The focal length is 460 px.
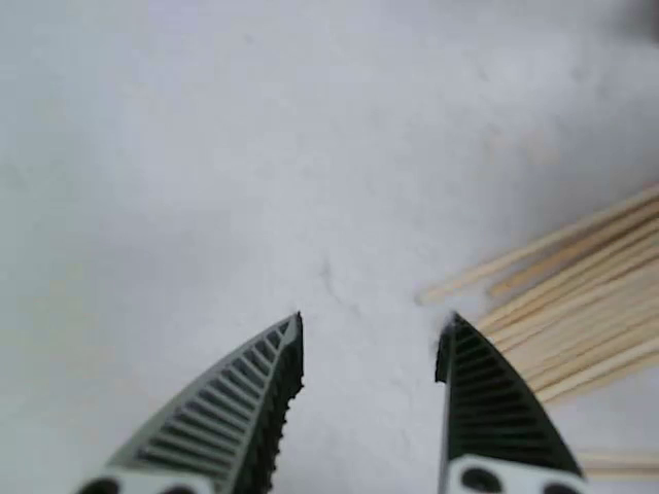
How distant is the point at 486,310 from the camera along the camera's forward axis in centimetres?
25.6

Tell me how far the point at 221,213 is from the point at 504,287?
0.167 m

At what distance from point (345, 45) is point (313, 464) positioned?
0.808 feet

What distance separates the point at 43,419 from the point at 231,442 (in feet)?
1.000

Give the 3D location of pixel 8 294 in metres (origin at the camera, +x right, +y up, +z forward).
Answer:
(-0.215, -0.032, 0.312)

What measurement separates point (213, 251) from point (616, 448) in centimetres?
25.2

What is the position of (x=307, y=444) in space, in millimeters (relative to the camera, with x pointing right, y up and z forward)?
(-14, -121, 285)

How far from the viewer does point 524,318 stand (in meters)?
0.252

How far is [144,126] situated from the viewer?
0.281m

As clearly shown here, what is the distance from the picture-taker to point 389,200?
26.0 cm

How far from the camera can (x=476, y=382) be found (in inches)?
3.94

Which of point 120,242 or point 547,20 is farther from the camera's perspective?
point 120,242

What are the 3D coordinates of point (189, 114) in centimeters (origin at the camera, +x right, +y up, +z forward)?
(-8.3, 7.8, 27.6)

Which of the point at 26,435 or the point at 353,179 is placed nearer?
the point at 353,179

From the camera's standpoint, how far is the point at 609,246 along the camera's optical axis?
9.49 inches

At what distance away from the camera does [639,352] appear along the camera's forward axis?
0.799 feet

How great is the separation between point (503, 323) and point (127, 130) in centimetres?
24.7

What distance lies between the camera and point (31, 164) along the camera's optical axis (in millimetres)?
298

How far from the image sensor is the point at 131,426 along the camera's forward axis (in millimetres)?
308

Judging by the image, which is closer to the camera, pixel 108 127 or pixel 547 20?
pixel 547 20
